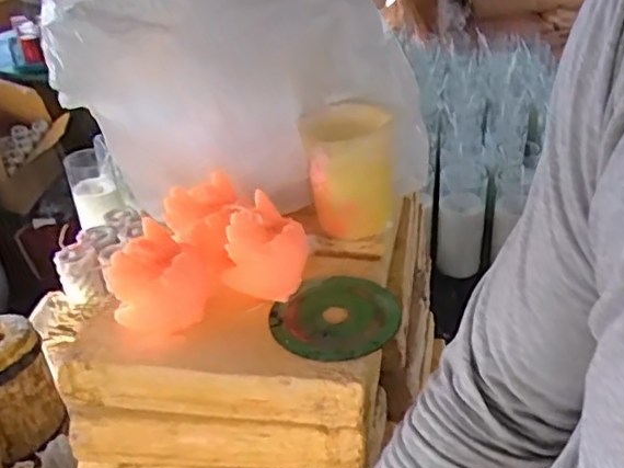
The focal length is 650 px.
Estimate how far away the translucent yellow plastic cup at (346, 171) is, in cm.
54.8
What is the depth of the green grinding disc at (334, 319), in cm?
47.5
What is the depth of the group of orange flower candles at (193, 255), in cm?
48.3
